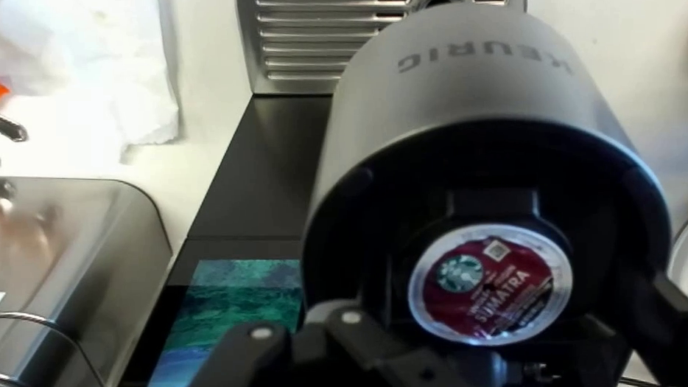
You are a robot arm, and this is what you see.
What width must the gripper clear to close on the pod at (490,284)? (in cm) 5 centimeters
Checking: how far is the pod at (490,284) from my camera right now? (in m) 0.17 meters
